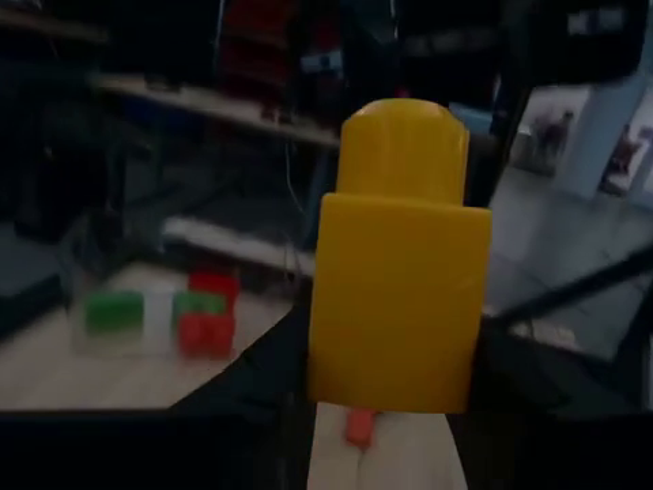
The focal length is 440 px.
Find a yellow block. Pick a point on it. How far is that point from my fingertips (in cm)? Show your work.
Where the fingertips would meet: at (384, 326), depth ~ 11.0 cm
Yellow block: at (402, 252), depth ~ 7.9 cm
Forward = object depth - fingertip depth = 7.9 - 11.0 = -3.1 cm
Right of the fingertips ~ 0.0 cm
Down from the fingertips ~ -1.8 cm
Distance = sqrt(forward**2 + right**2 + down**2) = sqrt((-3.1)**2 + 0.0**2 + (-1.8)**2) = 3.6 cm
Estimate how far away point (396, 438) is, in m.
0.457
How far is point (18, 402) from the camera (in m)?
0.397
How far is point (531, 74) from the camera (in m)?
0.219
